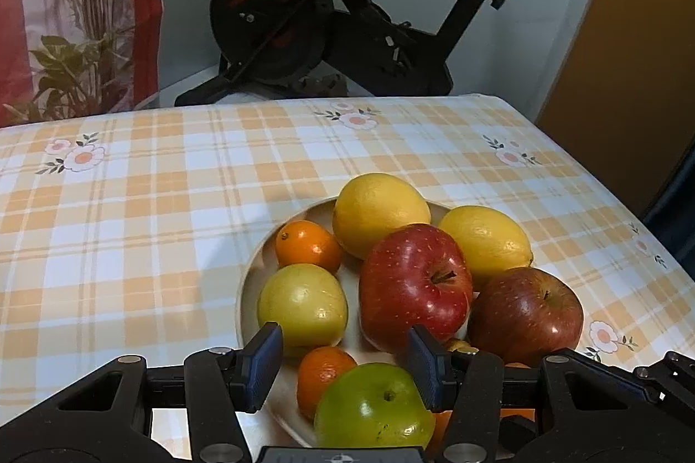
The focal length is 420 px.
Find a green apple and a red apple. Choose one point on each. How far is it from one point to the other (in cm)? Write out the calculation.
Green apple: pixel (371, 405), depth ~ 13.1 cm
Red apple: pixel (414, 273), depth ~ 18.9 cm
Offset across the image ~ 4.6 cm
Depth offset = 18.9 - 13.1 = 5.8 cm
Straight-line distance = sqrt(offset across the image**2 + depth offset**2) = sqrt(4.6**2 + 5.8**2) = 7.4 cm
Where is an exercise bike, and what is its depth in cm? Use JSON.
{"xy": [275, 21], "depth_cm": 114.4}
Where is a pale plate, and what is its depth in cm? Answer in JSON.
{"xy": [285, 395], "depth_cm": 18.3}
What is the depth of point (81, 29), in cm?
59.0
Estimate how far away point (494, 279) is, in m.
0.21
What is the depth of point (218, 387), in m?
0.08
